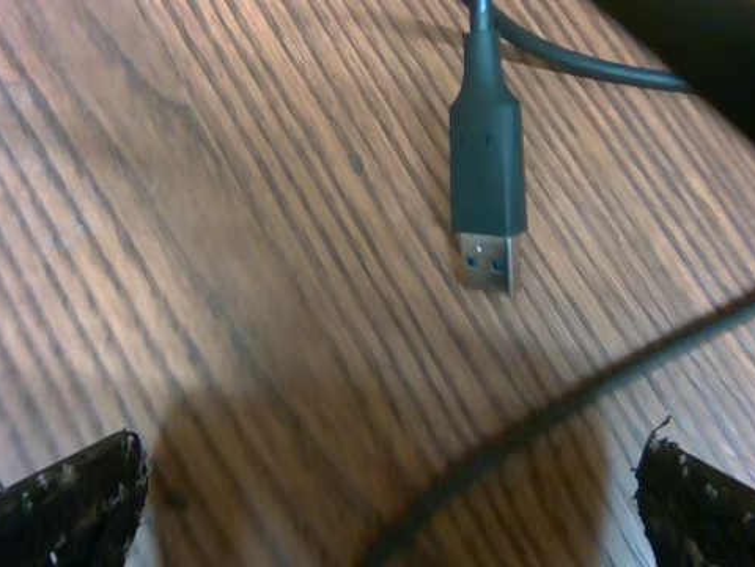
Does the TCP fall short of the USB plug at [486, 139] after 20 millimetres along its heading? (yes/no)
yes

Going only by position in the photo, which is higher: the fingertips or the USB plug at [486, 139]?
the USB plug at [486, 139]

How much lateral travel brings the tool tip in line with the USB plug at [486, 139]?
0.019 metres right

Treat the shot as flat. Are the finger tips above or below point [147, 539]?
above

